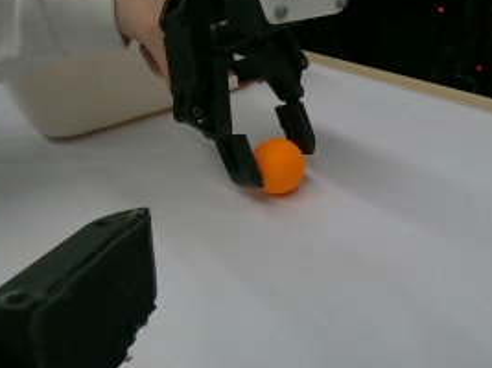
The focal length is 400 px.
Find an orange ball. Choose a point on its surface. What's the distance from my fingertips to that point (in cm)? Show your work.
Where the fingertips would meet: at (336, 216), depth: about 11.2 cm
Orange ball: at (281, 159), depth: about 27.5 cm
Forward = object depth - fingertip depth = 27.5 - 11.2 = 16.3 cm
Right of the fingertips: about -2.5 cm
Down from the fingertips: about -3.0 cm
Total distance = sqrt(forward^2 + right^2 + down^2) = sqrt(16.3^2 + (-2.5)^2 + (-3.0)^2) = 16.8 cm
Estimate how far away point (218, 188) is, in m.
0.310
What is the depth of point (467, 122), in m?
0.401
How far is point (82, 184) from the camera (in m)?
0.322
